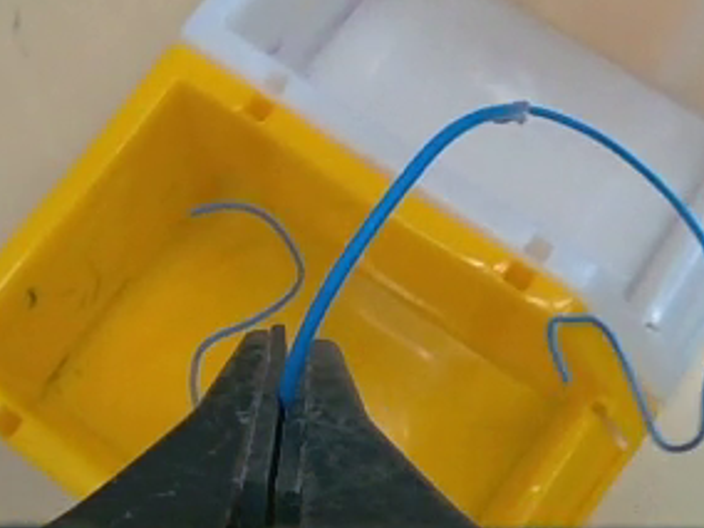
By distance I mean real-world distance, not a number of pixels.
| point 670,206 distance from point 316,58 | 140 mm |
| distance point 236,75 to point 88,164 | 50 mm |
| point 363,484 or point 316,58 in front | Point 363,484 |
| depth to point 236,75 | 280 mm |
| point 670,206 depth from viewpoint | 343 mm |
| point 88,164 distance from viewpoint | 274 mm |
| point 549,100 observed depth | 357 mm |
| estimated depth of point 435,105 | 358 mm |
